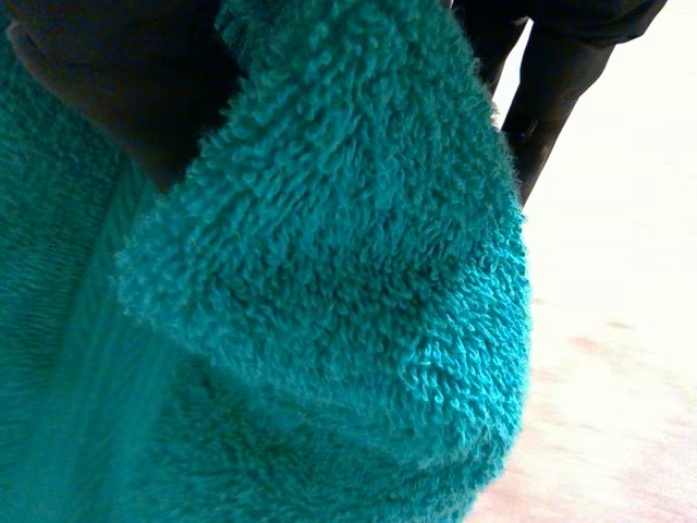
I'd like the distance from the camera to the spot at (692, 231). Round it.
Looking through the camera, the spot at (692, 231) is about 55 centimeters away.
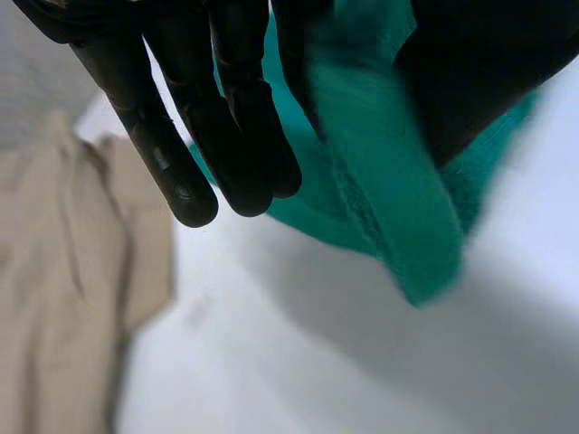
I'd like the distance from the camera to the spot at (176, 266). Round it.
Looking through the camera, the spot at (176, 266) is about 27 centimeters away.
